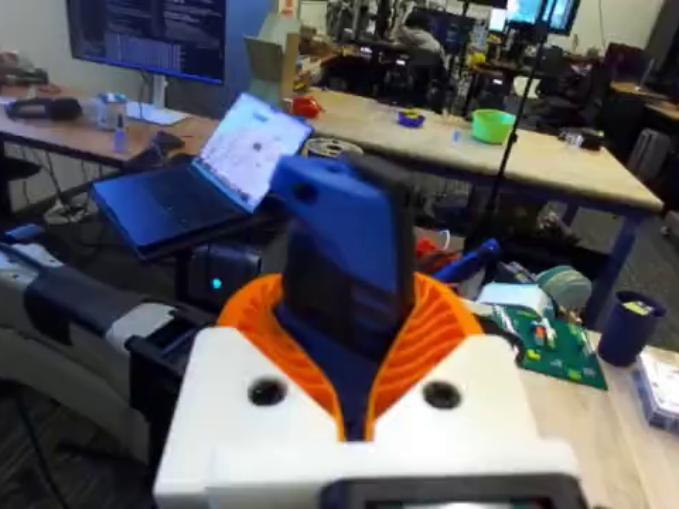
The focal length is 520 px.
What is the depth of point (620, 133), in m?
5.57
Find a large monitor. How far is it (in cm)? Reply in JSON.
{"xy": [154, 36], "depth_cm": 179.2}
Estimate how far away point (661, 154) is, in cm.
469.5
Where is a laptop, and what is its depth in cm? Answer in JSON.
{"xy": [164, 204], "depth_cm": 105.5}
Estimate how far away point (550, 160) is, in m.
2.42
